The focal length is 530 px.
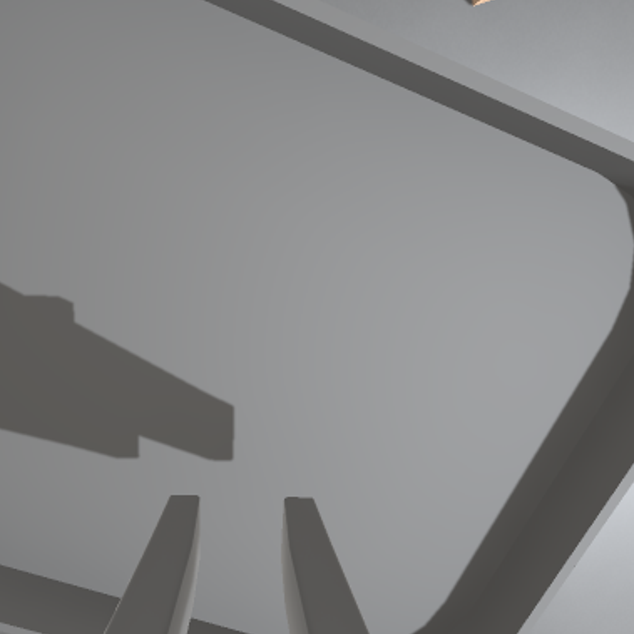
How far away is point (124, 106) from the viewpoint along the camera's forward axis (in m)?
0.130

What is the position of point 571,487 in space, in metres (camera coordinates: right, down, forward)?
(0.075, 0.052, 0.163)

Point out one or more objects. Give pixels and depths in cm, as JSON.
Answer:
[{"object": "tray", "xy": [206, 295], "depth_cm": 14.3}]

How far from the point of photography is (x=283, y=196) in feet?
0.458

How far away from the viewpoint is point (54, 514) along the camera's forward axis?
0.504 feet

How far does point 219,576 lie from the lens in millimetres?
166

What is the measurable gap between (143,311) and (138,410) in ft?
0.099

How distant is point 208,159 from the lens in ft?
0.443

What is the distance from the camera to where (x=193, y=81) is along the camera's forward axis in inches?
5.13

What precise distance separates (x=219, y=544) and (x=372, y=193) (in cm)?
11.7

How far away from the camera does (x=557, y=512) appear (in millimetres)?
164

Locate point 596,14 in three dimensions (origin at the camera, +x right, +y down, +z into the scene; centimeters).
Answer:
(6.6, -7.2, 14.2)

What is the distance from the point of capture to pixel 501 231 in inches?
5.87
